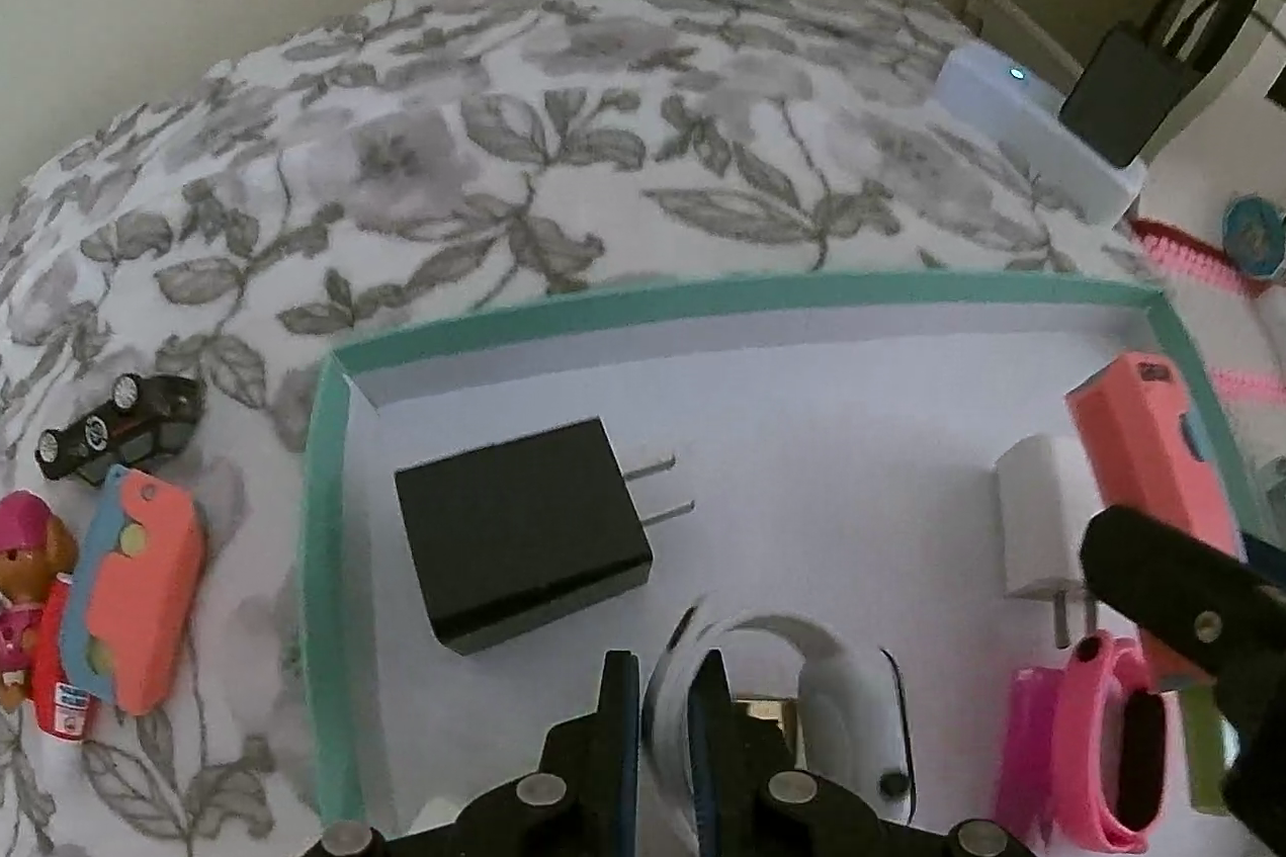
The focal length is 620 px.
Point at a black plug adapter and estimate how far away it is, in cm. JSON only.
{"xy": [521, 539], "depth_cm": 13.2}
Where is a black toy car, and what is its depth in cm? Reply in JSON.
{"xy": [121, 428], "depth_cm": 14.4}
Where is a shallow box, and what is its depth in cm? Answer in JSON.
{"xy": [324, 544], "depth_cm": 13.8}
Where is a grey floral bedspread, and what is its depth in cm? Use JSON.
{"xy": [476, 150], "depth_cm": 21.1}
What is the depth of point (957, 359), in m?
0.18
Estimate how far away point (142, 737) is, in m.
0.14
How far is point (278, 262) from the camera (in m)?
0.20
